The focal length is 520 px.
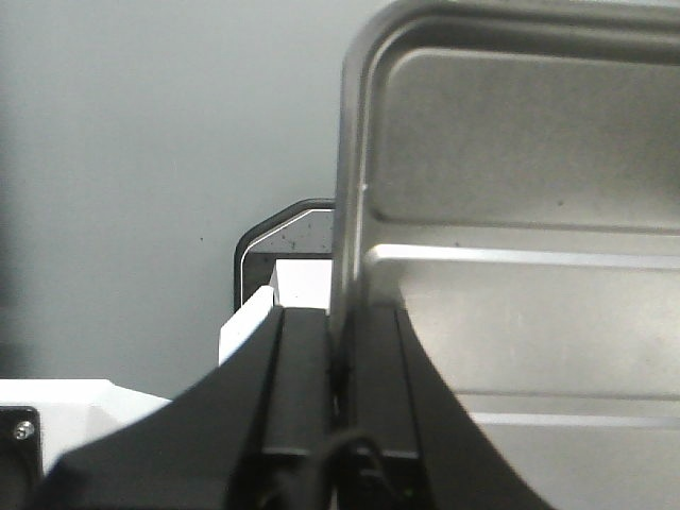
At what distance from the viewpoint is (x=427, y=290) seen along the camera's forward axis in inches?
4.97

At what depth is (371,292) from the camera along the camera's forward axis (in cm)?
12.7

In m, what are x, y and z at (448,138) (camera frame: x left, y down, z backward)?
(-0.026, -0.020, -0.116)

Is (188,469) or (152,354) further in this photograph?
(152,354)

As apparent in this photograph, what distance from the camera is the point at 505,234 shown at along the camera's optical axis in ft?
0.41

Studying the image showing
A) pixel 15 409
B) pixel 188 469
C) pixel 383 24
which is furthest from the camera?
pixel 15 409

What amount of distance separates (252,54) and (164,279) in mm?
445

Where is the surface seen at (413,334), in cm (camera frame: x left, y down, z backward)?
(-1.8, 2.1, -10.9)

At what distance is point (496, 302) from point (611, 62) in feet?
0.20

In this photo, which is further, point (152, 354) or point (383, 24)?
point (152, 354)

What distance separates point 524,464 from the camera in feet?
0.50

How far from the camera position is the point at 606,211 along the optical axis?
129 mm

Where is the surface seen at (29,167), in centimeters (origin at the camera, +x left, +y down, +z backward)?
(55.8, -11.9, -99.6)

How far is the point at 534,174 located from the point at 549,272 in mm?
27

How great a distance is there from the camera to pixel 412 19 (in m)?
0.11

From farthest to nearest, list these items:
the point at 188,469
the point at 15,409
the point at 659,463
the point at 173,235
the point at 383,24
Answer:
the point at 173,235 → the point at 15,409 → the point at 659,463 → the point at 383,24 → the point at 188,469

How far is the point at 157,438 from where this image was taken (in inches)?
2.74

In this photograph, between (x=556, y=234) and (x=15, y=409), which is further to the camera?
(x=15, y=409)

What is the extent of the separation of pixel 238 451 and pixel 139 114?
35.11 inches

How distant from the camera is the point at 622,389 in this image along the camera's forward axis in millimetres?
145

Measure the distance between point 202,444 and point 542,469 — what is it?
0.394ft

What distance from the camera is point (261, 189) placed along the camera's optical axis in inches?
37.49
